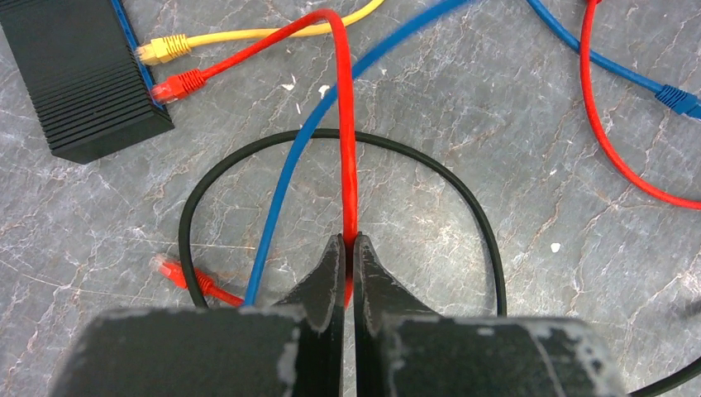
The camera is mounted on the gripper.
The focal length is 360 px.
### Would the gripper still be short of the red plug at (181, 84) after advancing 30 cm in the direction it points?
Nope.

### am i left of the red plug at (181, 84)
Nope.

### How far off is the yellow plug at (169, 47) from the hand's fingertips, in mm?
198

